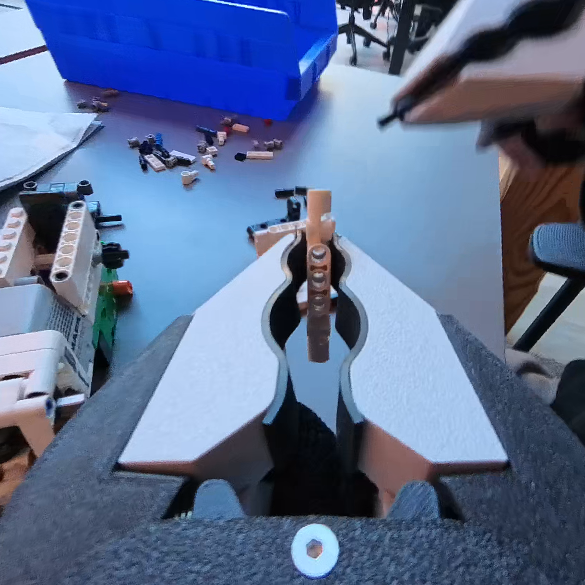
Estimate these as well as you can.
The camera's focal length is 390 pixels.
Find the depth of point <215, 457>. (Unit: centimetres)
6.7 centimetres

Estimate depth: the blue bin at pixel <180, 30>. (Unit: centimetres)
37.4 centimetres

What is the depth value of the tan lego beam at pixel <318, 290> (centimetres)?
12.4 centimetres

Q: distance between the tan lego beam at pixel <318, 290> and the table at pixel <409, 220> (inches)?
8.3 inches

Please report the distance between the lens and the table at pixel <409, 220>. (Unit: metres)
0.307 metres

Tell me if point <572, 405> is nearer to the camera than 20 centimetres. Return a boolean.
False

